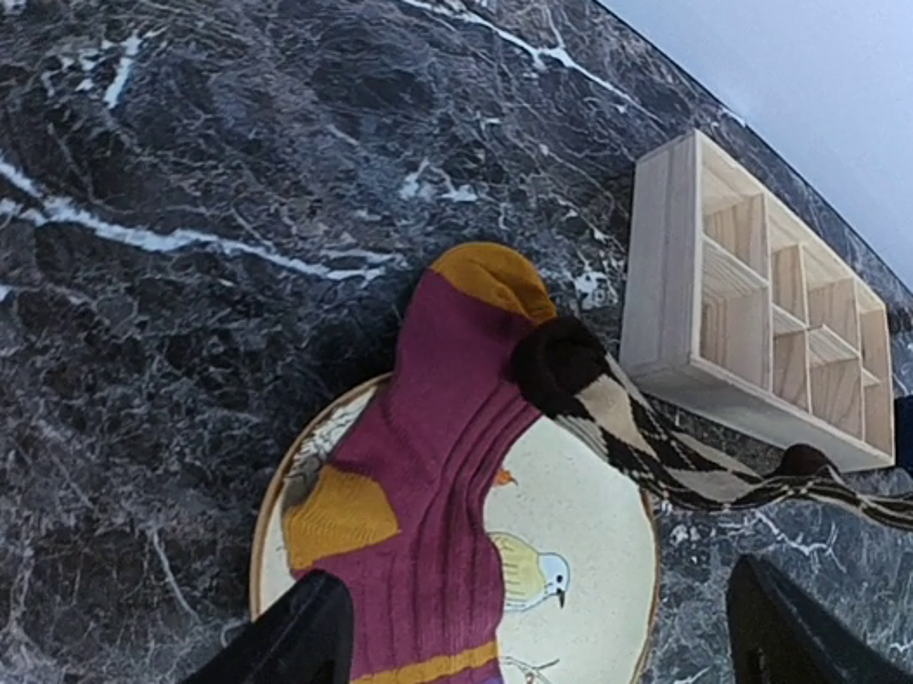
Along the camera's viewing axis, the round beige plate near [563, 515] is 0.269 metres out.
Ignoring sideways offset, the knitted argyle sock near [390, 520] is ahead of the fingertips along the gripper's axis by 0.093 metres.
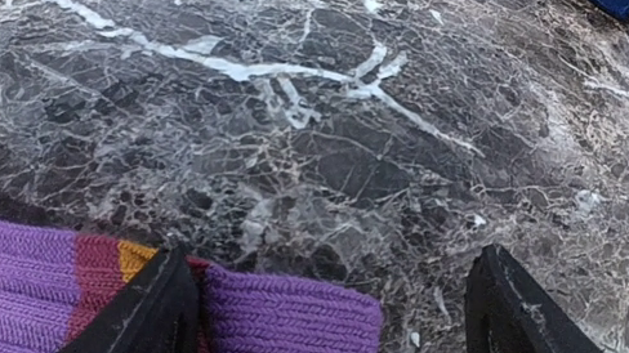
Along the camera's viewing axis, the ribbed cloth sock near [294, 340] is 0.084 metres out.
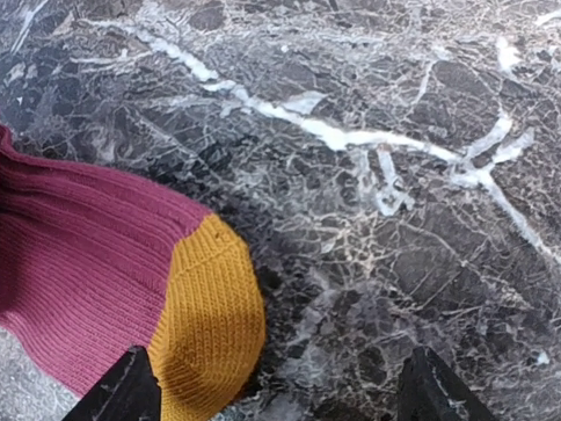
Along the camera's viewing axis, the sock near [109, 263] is 0.119 metres out.
